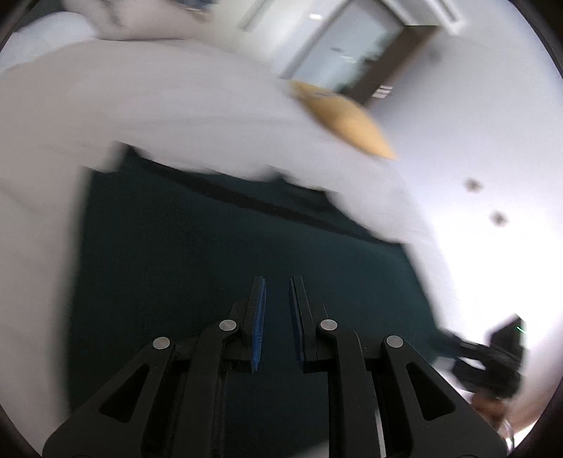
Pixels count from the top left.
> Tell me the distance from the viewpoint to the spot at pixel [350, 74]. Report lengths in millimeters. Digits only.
2982
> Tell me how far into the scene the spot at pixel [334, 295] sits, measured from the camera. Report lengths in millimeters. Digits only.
203
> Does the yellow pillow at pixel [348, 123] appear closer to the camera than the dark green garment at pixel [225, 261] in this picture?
No.
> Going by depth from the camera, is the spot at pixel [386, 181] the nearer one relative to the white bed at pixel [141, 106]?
No.
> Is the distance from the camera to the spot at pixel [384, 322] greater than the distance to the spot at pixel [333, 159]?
No.
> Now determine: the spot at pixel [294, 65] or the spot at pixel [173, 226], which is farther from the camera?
spot at pixel [294, 65]
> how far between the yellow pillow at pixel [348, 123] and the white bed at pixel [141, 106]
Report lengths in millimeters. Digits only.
673
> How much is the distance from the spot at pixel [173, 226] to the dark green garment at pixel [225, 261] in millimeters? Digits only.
51
